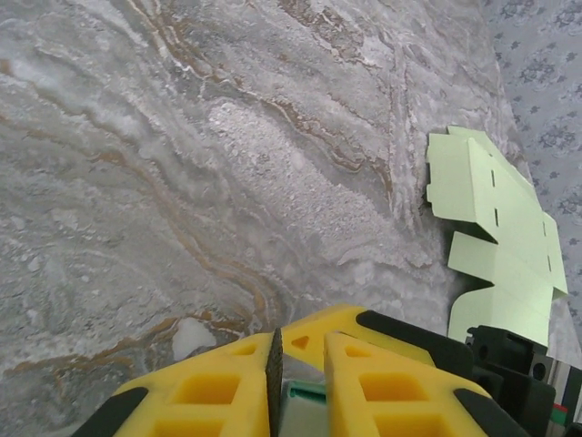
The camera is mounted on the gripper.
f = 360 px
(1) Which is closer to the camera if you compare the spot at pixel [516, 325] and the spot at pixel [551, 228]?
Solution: the spot at pixel [516, 325]
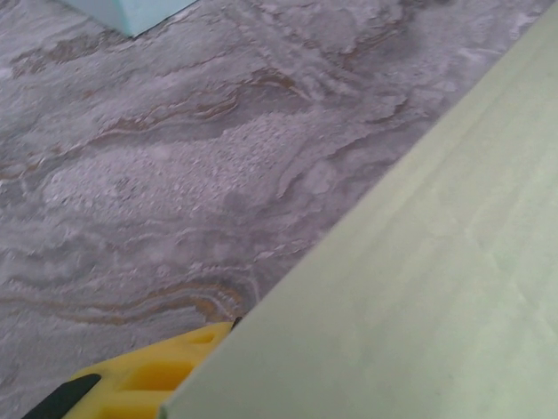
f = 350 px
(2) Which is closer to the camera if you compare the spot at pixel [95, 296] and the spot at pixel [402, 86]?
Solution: the spot at pixel [95, 296]
